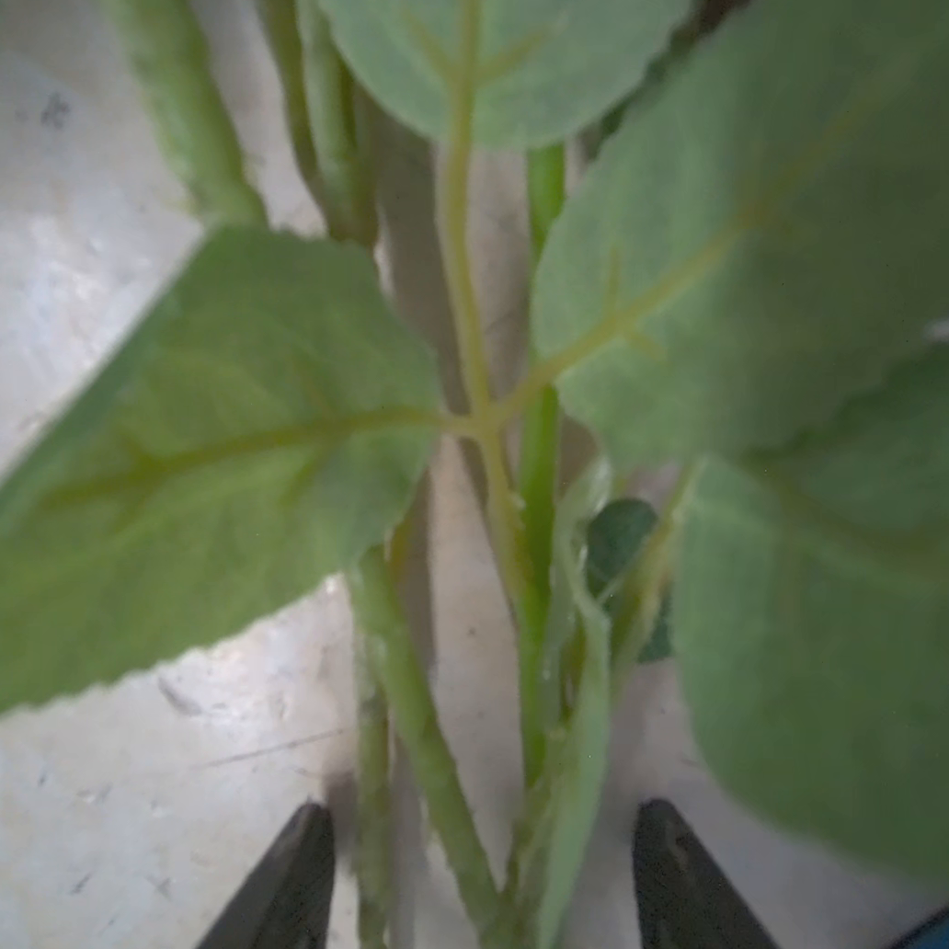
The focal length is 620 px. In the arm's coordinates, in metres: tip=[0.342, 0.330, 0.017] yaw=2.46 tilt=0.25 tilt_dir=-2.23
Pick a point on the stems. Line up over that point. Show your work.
Stems: pixel (428, 763)
Going straight down, the gripper lands at: (493, 798)
Error right in the image ≈ -0.009 m
Error up in the image ≈ 0.014 m
Image right, in the arm's axes = (cos(yaw), sin(yaw)) = (cos(2.46), sin(2.46)) = (-0.777, 0.630)
Image up, in the arm's axes = (-sin(yaw), cos(yaw)) = (-0.630, -0.777)
Move = error right * image right + error up * image up = -0.009 * (-0.777, 0.630) + 0.014 * (-0.630, -0.777) = (-0.002, -0.017) m
New position = tip + move = (0.342, 0.330) + (-0.002, -0.017) = (0.340, 0.313) m
Length of the move = sqrt((-0.002)^2 + (-0.017)^2) = 0.017 m
Lined up to begin with (within 0.02 m)? 0.017 < 0.02, so yes
